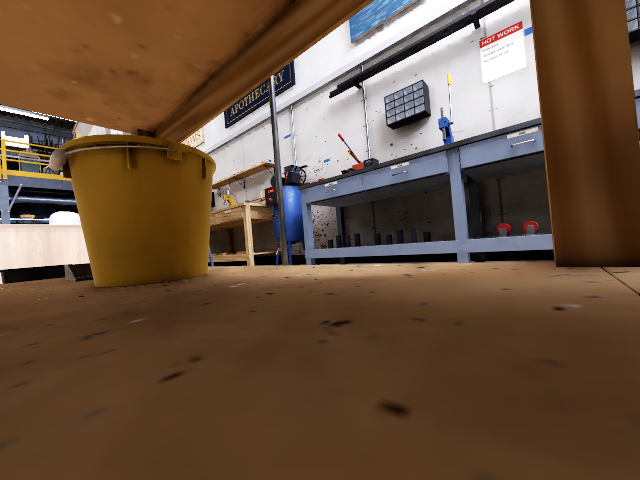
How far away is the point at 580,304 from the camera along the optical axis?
0.156 m

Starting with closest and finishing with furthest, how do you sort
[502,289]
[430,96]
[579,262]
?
[502,289] < [579,262] < [430,96]

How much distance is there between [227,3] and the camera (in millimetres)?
636

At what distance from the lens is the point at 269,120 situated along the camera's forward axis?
4164 millimetres

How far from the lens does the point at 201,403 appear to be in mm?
85

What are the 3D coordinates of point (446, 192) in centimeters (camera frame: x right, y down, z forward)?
(121.6, -45.7, 253.6)

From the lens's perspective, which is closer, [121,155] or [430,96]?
[121,155]

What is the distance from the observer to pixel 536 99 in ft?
6.838

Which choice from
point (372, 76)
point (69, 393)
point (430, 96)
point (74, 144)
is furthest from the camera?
point (372, 76)

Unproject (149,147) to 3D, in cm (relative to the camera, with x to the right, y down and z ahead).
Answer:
(-29.9, -16.2, 46.3)

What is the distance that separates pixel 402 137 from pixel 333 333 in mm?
3012

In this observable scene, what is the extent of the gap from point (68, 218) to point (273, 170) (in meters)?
2.509

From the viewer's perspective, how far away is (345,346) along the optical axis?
0.122m

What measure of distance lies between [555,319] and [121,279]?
591 mm

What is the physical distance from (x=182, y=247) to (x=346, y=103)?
127.62 inches

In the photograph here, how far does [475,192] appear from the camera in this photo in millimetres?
2305

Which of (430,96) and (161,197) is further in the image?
(430,96)

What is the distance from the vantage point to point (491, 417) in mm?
68

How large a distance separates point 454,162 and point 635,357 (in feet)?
6.674

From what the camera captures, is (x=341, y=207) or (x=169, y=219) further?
(x=341, y=207)

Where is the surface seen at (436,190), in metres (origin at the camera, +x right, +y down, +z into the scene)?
(1.146, -0.487, 2.594)

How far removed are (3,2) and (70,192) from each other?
1254.2 cm

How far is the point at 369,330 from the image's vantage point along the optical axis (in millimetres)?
141
